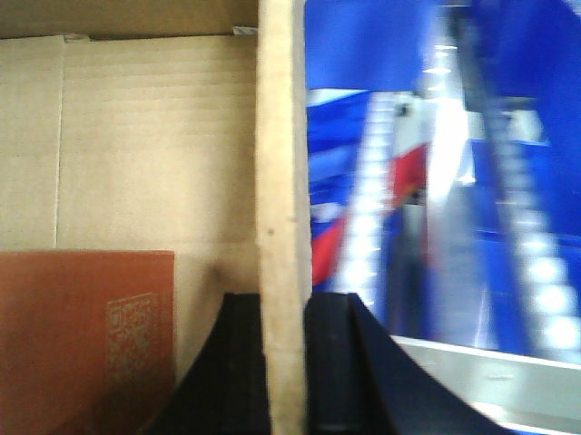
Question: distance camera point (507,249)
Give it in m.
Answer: 0.441 meters

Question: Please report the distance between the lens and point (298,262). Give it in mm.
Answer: 82 millimeters

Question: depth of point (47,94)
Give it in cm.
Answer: 28.1 centimeters

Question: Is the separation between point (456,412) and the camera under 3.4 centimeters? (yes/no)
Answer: no

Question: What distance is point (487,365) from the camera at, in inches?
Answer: 12.7 inches

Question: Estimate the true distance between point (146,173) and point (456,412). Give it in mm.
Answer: 227 millimeters

